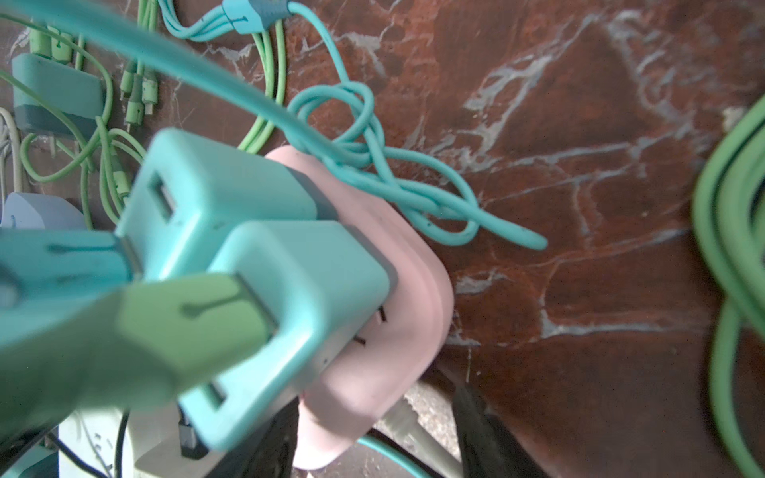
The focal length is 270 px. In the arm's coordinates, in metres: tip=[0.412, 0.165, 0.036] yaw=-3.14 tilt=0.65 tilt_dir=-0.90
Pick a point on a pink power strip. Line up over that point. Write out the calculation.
Pink power strip: at (378, 365)
Spot straight below the gripper: (369, 394)
Offset right in the image ≈ 0.006 m
Offset up in the image ≈ 0.013 m
Image right, in the arm's axes = (cos(yaw), sin(yaw)) = (cos(-3.14), sin(-3.14)) = (-1.000, -0.002)
Image up, in the arm's axes = (-sin(yaw), cos(yaw)) = (0.002, -1.000)
Move = offset right × image right + offset up × image up = 0.006 × (-1.000, -0.002) + 0.013 × (0.002, -1.000) = (-0.006, -0.013) m
New position = tip + move = (0.412, 0.165) + (-0.006, -0.013) = (0.406, 0.152) m
Distance to move = √((-0.006)² + (-0.013)²) = 0.014 m
Lined up to begin with (within 0.02 m)? 0.014 < 0.02, so yes
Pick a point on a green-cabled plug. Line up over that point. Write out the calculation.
Green-cabled plug: at (134, 115)
Spot straight below the gripper: (369, 394)
Offset right in the image ≈ -0.190 m
Offset up in the image ≈ 0.136 m
Image right, in the arm's axes = (cos(yaw), sin(yaw)) = (cos(-3.14), sin(-3.14)) = (-1.000, -0.002)
Image up, in the arm's axes = (-sin(yaw), cos(yaw)) = (0.002, -1.000)
Move = offset right × image right + offset up × image up = -0.190 × (-1.000, -0.002) + 0.136 × (0.002, -1.000) = (0.190, -0.136) m
New position = tip + move = (0.412, 0.165) + (0.190, -0.136) = (0.602, 0.029) m
Distance to move = √(0.190² + (-0.136)²) = 0.234 m
Lined up to begin with (within 0.02 m)? 0.234 ≥ 0.02, so no
